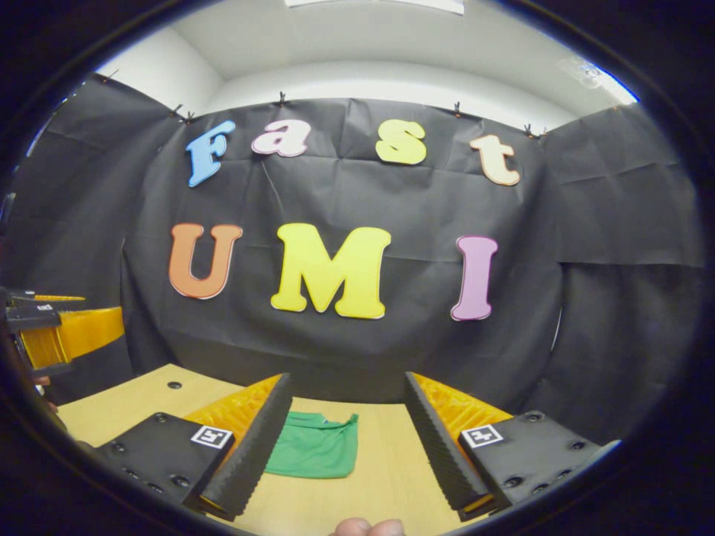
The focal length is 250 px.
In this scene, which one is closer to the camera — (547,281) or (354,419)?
(354,419)

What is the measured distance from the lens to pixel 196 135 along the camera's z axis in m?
0.70

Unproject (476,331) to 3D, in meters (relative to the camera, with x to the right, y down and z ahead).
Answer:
(0.392, 0.233, 0.691)

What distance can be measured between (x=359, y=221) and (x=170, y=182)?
785 mm

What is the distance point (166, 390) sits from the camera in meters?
0.47

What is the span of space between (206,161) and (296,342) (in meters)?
0.83

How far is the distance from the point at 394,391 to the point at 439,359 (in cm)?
19.2

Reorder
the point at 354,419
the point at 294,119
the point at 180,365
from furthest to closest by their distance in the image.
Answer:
1. the point at 294,119
2. the point at 180,365
3. the point at 354,419

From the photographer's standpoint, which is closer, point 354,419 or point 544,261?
point 354,419

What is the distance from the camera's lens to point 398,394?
0.70 m

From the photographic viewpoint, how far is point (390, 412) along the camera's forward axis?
0.62 metres

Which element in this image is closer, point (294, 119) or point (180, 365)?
point (180, 365)

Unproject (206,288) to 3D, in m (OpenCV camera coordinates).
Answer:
(-0.502, 0.075, 0.682)

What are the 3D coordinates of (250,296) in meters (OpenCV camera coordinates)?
(-0.334, 0.101, 0.692)

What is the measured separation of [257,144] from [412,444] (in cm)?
120.5

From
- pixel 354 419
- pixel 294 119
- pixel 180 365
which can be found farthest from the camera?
pixel 294 119

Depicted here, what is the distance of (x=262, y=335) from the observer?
678 millimetres

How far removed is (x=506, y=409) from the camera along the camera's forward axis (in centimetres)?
65.1

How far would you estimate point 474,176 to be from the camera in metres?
0.74

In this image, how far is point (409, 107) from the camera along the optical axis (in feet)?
2.54

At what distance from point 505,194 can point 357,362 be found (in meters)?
0.84

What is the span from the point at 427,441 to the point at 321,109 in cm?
108.0

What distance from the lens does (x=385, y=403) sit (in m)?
0.69
